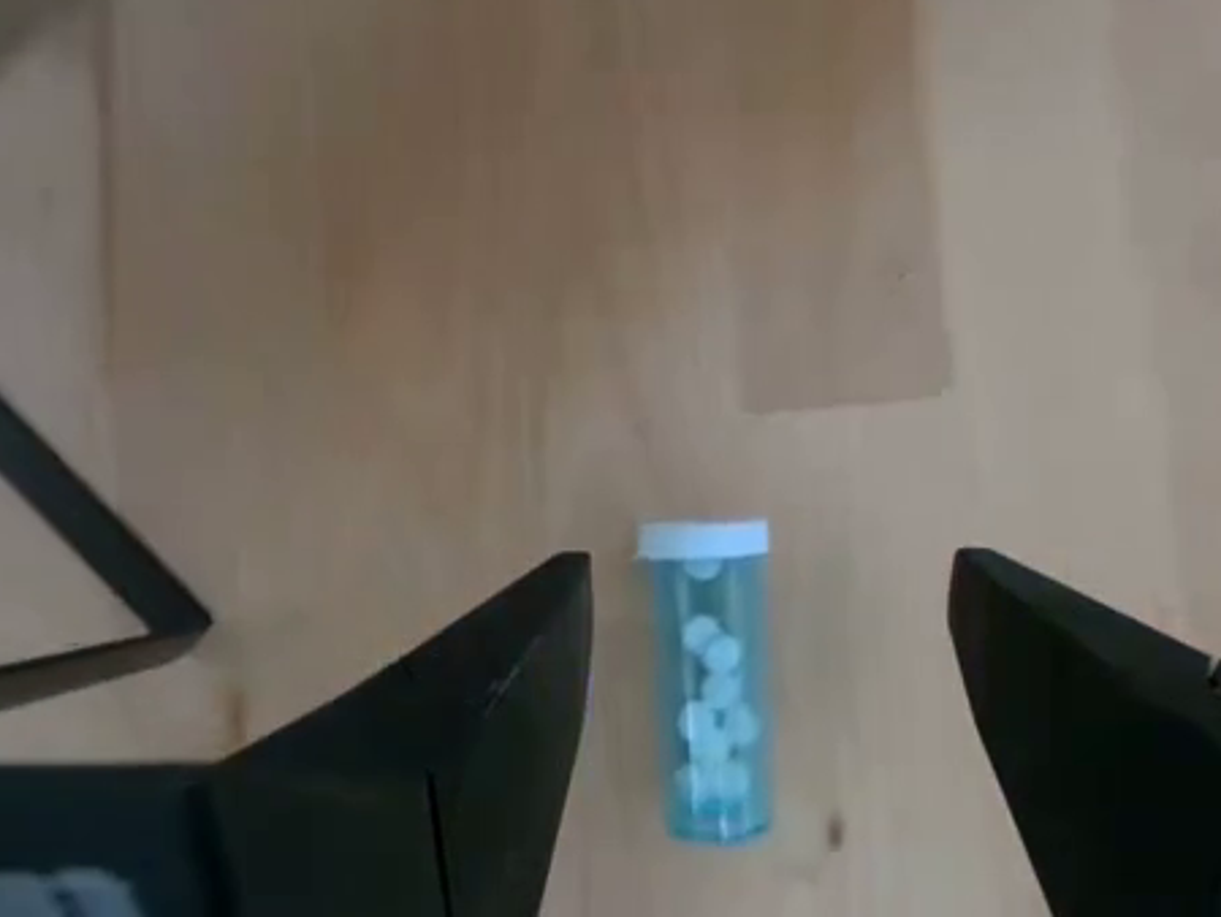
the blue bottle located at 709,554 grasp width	2 centimeters
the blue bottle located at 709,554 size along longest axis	6 centimeters
